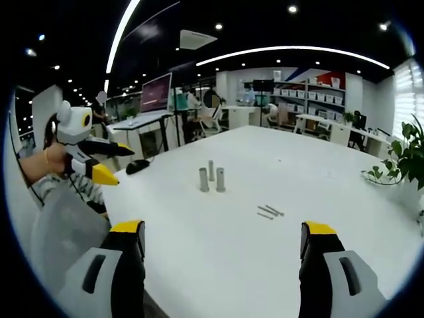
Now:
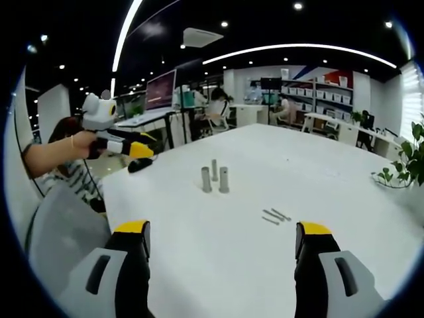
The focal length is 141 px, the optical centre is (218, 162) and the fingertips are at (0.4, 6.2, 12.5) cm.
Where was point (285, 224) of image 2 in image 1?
[278, 219]
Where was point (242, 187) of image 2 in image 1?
[238, 187]
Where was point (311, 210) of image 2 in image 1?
[305, 207]
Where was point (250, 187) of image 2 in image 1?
[244, 186]
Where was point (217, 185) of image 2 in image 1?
[214, 185]
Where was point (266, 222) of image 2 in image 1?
[261, 218]
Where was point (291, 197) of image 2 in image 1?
[284, 194]
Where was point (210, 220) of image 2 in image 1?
[209, 217]
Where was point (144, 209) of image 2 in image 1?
[145, 208]
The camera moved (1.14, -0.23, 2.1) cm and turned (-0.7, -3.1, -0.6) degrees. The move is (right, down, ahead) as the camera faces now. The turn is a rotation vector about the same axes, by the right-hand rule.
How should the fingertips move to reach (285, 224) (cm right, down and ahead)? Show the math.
Same point in image 1: (278, 219)
Lens distortion: too large to triangulate
Estimated depth ≈ 24.0 cm
Right of the camera ≈ 13.4 cm
Down from the camera ≈ 12.5 cm
From the fingertips = (right, down, depth) - fingertips = (13.4, 12.5, 24.0) - (0.4, 6.2, 12.5) = (13.0, 6.3, 11.5) cm
Would closing now pinch that exact spot? no
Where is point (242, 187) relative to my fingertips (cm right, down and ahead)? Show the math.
Same point in image 1: (238, 187)
Lens distortion: small
Corrected for the turn = (238, 187) rotated by (0.7, 3.1, 0.6) degrees = (246, 186)
Parallax in x = 246 - 242 = 4 px, too small to triangulate
Estimated depth ≈ 36.6 cm
Right of the camera ≈ 6.4 cm
Down from the camera ≈ 6.9 cm
From the fingertips = (right, down, depth) - fingertips = (6.4, 6.9, 36.6) - (0.4, 6.2, 12.5) = (6.0, 0.7, 24.1) cm
Would closing now pinch that exact spot? no
